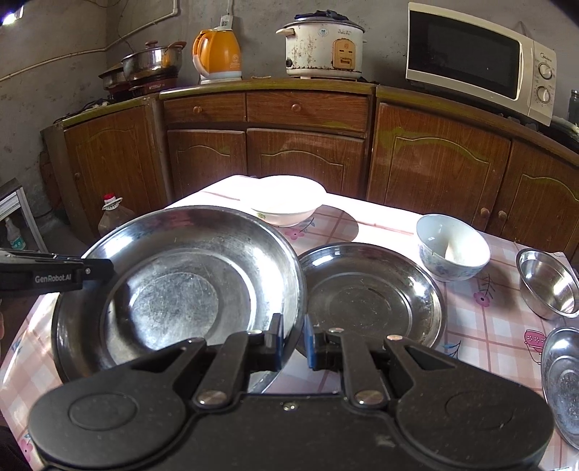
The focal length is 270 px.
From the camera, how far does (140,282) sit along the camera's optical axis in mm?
201

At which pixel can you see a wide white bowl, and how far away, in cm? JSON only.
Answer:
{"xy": [286, 202], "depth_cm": 51.1}

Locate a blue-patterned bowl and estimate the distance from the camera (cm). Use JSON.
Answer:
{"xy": [452, 246], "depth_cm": 39.4}

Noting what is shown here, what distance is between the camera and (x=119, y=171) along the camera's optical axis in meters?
0.880

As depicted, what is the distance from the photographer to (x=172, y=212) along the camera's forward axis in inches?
8.54

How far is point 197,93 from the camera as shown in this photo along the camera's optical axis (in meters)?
0.748

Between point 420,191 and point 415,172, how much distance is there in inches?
2.11

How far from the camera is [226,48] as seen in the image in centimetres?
75.9

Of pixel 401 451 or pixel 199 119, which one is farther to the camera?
pixel 199 119

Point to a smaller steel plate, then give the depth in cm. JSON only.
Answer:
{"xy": [368, 297], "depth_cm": 34.0}

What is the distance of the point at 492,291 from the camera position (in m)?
0.346

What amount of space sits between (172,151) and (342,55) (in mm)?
710

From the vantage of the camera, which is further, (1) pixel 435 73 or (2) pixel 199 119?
(2) pixel 199 119

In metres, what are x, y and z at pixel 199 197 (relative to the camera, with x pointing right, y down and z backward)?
(-0.199, -0.127, -0.562)

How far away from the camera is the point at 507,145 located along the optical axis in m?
0.473

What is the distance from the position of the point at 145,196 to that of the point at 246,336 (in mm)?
1111

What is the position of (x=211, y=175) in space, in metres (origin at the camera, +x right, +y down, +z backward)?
(-0.285, -0.284, -0.910)

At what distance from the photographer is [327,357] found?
0.308ft

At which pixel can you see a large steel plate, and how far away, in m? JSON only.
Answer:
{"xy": [174, 286], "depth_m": 0.202}

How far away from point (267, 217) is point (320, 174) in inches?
15.29

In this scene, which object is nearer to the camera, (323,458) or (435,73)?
(323,458)
